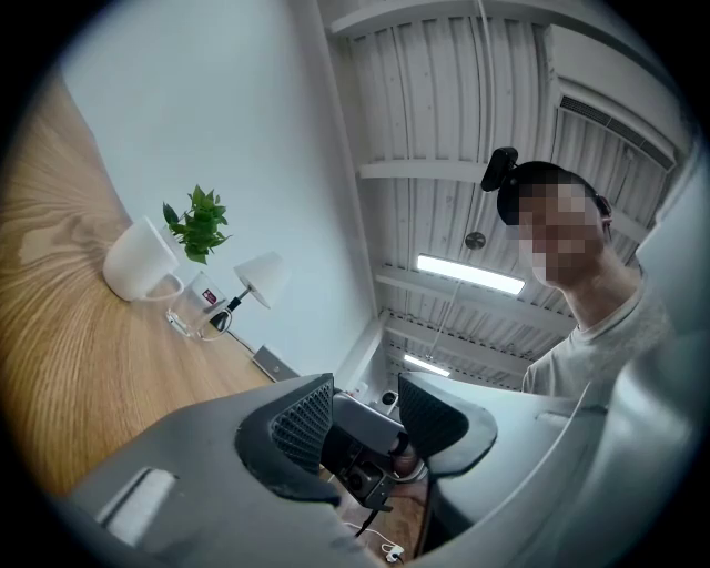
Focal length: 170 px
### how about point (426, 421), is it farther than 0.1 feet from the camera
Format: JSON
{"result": true}

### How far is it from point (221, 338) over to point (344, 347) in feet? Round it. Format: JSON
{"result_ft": 8}

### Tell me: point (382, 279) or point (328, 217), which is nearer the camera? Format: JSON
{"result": "point (328, 217)"}

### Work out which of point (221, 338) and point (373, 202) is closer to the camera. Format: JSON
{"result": "point (221, 338)"}

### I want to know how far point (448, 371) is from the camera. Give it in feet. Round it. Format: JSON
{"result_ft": 12}

